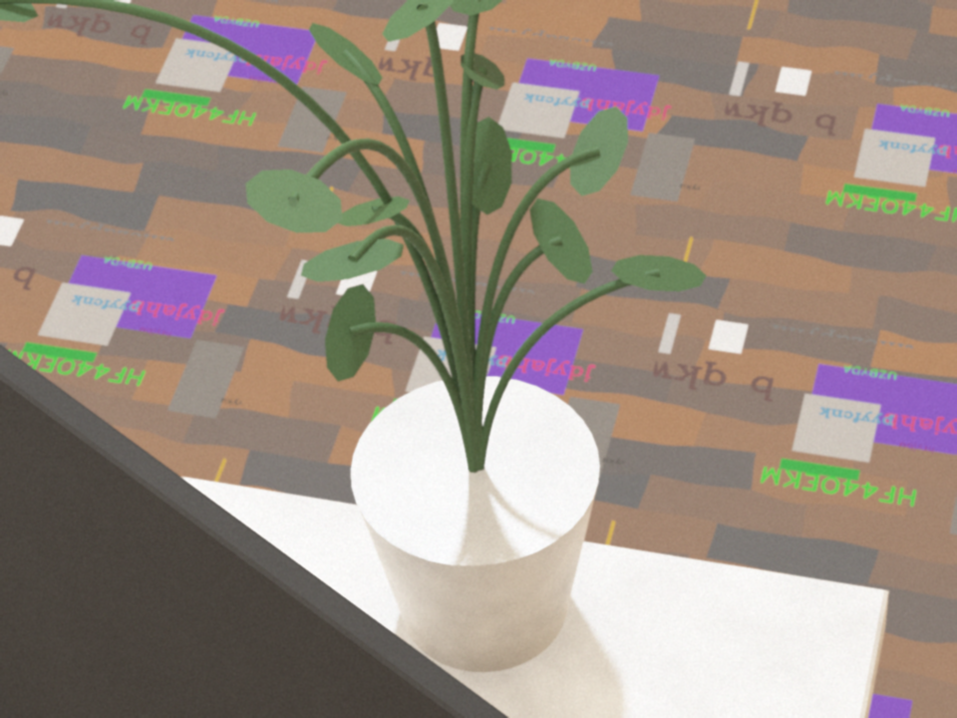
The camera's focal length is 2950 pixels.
The distance between the lens and the spot at column 501, row 333 is 260 cm.
The distance between the lens and the spot at column 768, row 555 is 242 cm.
The distance between the lens and the spot at column 548, row 320 is 117 cm.
The distance between the lens and the spot at column 36, row 449 is 75 cm.
The distance between the lens and the spot at column 481, row 408 is 120 cm.
The distance between the lens and the spot at column 444, row 589 is 121 cm.
As the crow flies, the spot at column 36, row 449 to the spot at column 444, row 589 is 48 cm.
